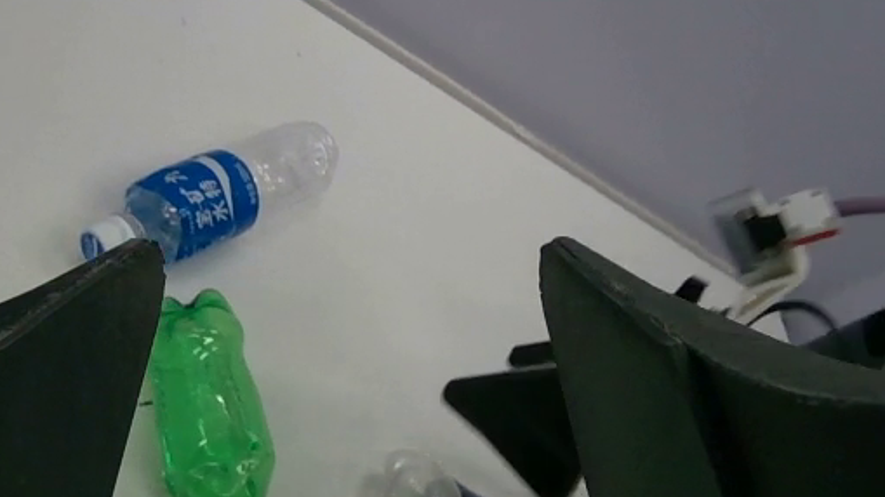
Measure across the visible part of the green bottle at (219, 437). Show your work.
Physical span ~ 5.9 cm
Edges: (162, 446), (268, 431)
Apparent span = sqrt((268 - 162)**2 + (446 - 431)**2) = 107 px
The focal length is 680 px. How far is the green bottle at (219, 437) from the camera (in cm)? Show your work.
Distance = focal length * physical span / apparent span = 680 * 5.9 / 107 = 37.5 cm
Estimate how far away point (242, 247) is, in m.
0.509
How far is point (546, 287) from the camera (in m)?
0.150
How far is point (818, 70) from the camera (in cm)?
75.6
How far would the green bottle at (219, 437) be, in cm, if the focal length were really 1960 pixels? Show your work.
Distance = focal length * physical span / apparent span = 1960 * 5.9 / 107 = 108.1 cm
